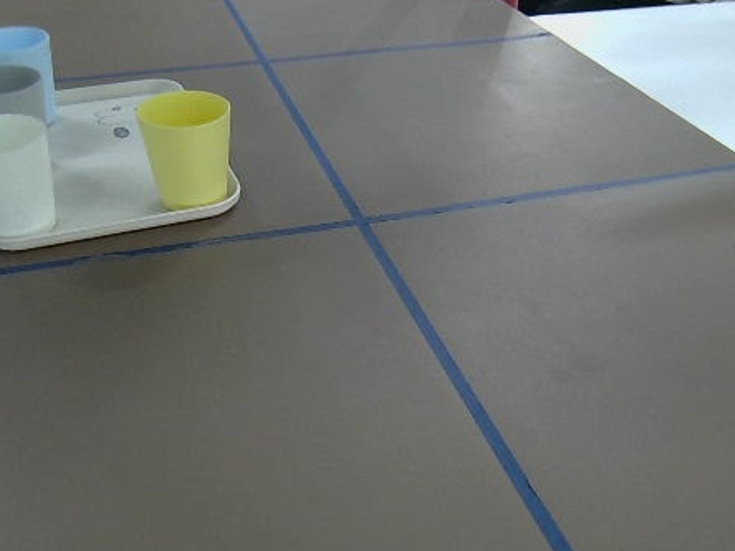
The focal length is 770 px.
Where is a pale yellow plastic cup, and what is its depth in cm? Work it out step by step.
Position in the image: (184, 123)
Endpoints: (183, 91), (183, 207)
Span in pixels = 207 - 91 = 116 px
Physical span: about 9.9 cm
Depth = focal length * physical span / span in pixels = 770 * 9.9 / 116 = 65.7 cm
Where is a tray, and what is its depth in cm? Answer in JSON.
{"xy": [106, 196], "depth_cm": 68.2}
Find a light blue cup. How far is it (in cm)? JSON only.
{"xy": [10, 43], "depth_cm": 75.8}
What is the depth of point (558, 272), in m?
0.595
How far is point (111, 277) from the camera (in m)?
0.588
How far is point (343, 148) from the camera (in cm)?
76.5
